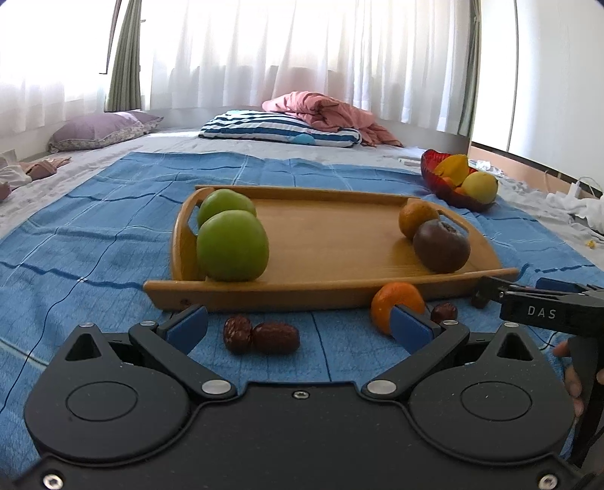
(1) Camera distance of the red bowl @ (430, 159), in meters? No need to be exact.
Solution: around 0.63m
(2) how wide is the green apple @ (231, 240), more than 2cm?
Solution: yep
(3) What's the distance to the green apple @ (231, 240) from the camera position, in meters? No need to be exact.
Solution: around 0.20m
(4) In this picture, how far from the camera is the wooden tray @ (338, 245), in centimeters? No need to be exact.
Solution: around 31cm
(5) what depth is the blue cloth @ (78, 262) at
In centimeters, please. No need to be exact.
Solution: around 23cm
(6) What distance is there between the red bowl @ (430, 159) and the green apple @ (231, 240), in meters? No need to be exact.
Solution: around 0.61m
